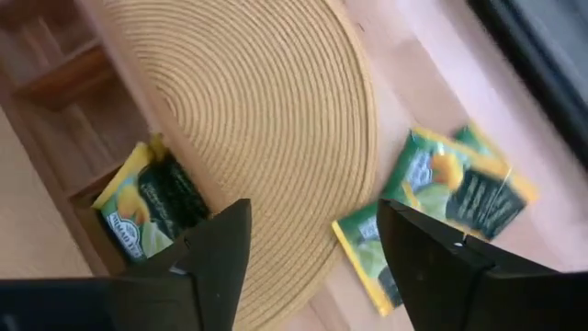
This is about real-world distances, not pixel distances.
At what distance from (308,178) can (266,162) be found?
0.03 meters

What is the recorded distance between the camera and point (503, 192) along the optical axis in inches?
9.08

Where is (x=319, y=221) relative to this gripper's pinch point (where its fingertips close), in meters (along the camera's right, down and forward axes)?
(0.009, 0.023, 0.116)

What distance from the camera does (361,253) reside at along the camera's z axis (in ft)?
0.72

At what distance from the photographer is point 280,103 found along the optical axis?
0.774 ft

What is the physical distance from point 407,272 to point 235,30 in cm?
22.6

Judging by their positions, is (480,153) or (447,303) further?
(480,153)

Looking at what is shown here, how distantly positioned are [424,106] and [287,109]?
112mm

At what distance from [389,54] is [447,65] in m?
0.05

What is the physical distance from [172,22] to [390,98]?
0.19 metres

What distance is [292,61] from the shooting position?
0.24 m

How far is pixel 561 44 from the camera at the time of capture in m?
0.23

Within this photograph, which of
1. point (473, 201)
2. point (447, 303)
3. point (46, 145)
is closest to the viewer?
point (447, 303)

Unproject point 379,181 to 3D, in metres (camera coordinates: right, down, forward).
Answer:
(0.067, 0.012, 0.230)

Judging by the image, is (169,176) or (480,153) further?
(480,153)

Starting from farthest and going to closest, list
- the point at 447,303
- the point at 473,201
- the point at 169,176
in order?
the point at 473,201 → the point at 169,176 → the point at 447,303

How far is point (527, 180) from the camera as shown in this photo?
0.767ft

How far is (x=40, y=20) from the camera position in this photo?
0.775 ft

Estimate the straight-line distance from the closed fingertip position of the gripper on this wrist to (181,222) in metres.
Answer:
0.10

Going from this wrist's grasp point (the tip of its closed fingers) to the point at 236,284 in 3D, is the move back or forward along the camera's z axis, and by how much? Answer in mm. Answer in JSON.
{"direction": "back", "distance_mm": 23}

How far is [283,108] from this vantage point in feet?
0.77

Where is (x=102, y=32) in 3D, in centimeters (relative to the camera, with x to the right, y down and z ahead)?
(-13.4, -9.3, 20.7)

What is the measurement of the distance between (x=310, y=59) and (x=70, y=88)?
182mm

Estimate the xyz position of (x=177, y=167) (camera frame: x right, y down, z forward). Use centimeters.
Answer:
(-7.1, 0.1, 18.3)

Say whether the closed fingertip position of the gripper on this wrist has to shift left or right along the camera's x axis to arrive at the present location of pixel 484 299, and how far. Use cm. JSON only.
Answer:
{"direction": "right", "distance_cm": 2.7}

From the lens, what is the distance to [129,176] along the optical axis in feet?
0.58

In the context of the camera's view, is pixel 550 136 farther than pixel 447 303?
Yes
